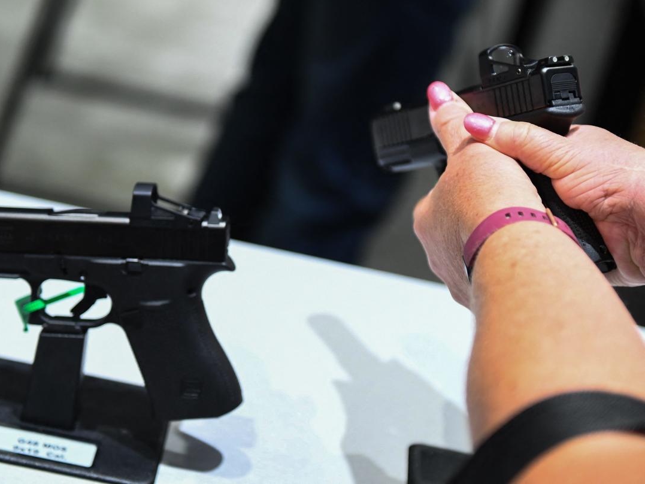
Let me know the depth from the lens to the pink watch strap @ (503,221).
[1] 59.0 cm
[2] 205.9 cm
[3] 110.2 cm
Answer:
[1]
